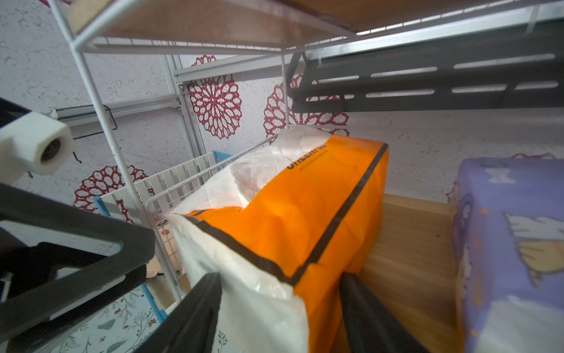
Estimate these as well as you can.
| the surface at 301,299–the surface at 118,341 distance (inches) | 19.8 |
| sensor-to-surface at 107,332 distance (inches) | 15.3 |
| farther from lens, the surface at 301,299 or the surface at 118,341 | surface at 118,341 |
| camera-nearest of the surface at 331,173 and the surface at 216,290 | surface at 216,290 |
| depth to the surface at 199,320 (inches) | 2.7 |
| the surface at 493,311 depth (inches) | 2.8 |
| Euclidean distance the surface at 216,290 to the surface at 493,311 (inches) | 4.1 |
